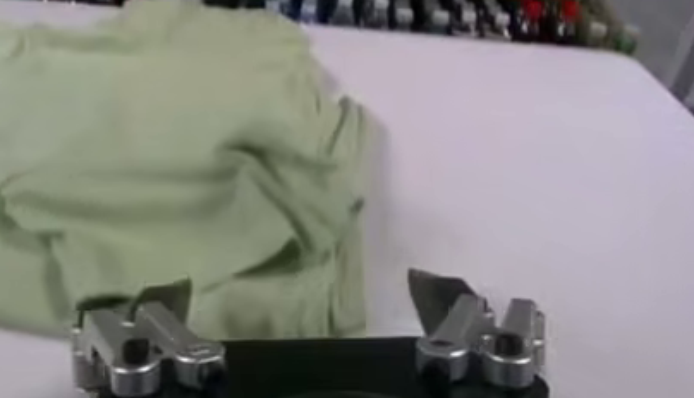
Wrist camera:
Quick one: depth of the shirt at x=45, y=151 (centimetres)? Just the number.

33.5

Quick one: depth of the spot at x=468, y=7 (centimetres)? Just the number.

132.5

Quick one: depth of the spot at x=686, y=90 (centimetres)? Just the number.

119.4

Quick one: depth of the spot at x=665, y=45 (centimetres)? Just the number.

140.2

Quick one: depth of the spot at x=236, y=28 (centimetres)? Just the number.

51.3

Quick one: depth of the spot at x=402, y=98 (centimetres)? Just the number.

44.9

